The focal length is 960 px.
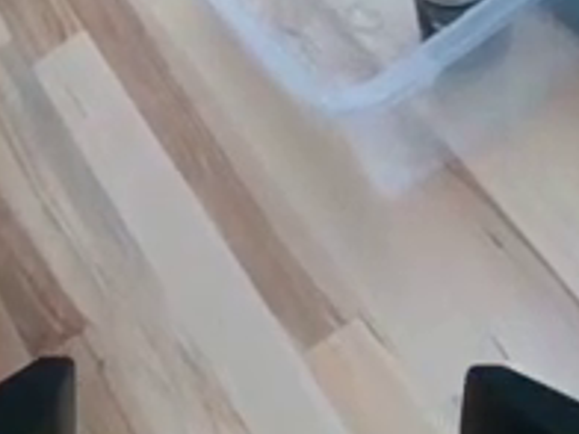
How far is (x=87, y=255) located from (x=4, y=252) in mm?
56

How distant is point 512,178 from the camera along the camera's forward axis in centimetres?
53.1

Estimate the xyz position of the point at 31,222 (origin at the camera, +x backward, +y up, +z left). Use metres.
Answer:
(-0.582, -0.004, 0.161)

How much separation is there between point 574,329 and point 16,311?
311 mm

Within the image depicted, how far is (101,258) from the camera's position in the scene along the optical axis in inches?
22.10

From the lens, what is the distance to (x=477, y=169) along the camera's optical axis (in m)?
0.537

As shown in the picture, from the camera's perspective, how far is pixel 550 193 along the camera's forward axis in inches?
20.59

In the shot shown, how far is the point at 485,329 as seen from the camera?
19.75 inches

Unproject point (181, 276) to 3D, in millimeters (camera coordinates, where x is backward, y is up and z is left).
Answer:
(-547, -34, 63)

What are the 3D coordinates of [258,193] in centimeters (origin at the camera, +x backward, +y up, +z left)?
(-55.8, 1.3, 2.0)

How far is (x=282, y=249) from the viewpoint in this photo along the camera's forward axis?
21.31 inches

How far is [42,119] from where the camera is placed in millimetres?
610

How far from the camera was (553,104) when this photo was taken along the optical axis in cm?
54.3

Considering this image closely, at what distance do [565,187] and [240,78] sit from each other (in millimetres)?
199

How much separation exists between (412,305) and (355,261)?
0.039 meters

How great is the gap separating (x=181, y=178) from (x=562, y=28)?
0.225 m

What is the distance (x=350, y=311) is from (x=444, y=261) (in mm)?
56

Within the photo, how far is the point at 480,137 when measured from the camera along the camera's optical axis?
1.785 ft
